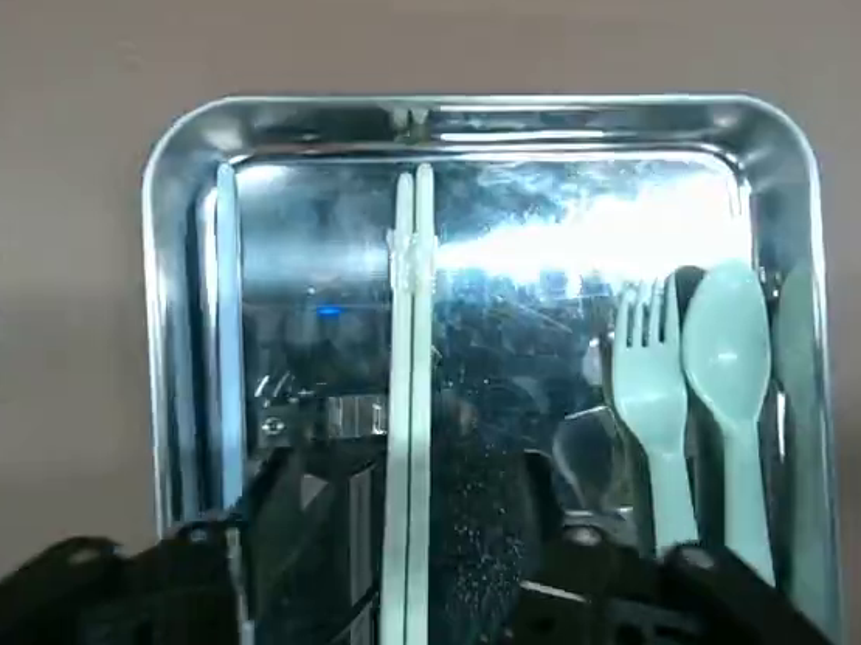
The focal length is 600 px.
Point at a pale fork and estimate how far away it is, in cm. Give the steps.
Position in the image: (649, 385)
Edges: (621, 419), (686, 412)
Span in the image = √((686 - 621)² + (419 - 412)²) = 65 px
Physical span ≈ 2.3 cm
Depth = focal length · physical span / span in the image = 600 · 2.3 / 65 = 21.2 cm
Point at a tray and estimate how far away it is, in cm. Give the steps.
Position in the image: (573, 199)
Edges: (486, 99), (495, 616)
Span in the image = √((495 - 486)² + (616 - 99)²) = 517 px
Physical span ≈ 16.1 cm
Depth = focal length · physical span / span in the image = 600 · 16.1 / 517 = 18.7 cm
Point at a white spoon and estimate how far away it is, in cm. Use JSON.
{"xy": [725, 334], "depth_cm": 20.1}
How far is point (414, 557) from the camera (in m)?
0.18
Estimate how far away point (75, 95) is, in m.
0.18
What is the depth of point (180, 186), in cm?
17.3
